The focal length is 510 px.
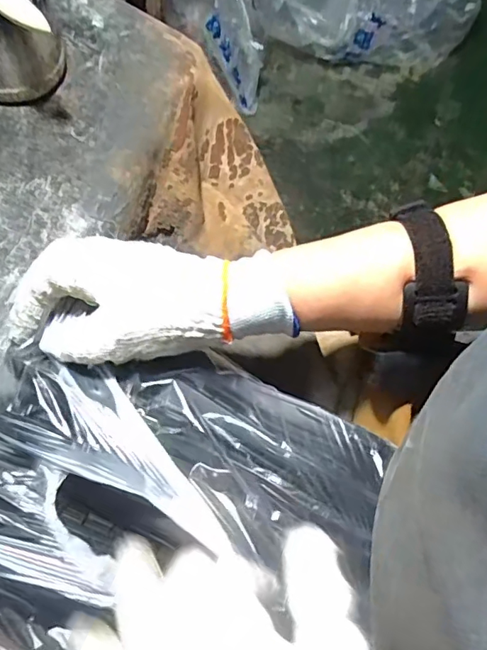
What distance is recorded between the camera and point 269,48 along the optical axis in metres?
1.222

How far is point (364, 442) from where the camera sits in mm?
332

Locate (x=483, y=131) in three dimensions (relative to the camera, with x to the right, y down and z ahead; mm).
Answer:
(533, -430, 1234)

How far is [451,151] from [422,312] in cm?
98.3

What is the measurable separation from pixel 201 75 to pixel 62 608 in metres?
0.455

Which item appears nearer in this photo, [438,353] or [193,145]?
[438,353]

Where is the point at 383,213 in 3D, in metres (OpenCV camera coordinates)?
(0.281, -0.224, 1.094)

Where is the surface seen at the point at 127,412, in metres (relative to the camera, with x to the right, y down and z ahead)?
(-0.072, 0.054, 0.311)

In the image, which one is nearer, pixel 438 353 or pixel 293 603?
pixel 293 603

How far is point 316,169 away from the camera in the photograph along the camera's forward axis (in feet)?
3.697

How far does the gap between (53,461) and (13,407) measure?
0.042 metres

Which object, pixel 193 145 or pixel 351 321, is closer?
pixel 351 321

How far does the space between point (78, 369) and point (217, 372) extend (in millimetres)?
91

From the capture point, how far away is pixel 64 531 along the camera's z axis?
28.4cm

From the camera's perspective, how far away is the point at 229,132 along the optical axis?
1.749 ft

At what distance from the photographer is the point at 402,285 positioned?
1.029 feet

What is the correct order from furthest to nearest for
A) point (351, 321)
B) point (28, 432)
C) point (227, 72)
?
1. point (227, 72)
2. point (351, 321)
3. point (28, 432)

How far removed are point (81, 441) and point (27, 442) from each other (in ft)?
0.112

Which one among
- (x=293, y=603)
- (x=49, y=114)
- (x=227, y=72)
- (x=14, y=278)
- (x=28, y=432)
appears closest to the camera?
(x=293, y=603)

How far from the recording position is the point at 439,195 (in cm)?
114.3

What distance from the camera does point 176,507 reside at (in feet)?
0.923

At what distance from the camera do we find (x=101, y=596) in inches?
10.59

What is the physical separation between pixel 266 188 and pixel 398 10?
84.7 centimetres
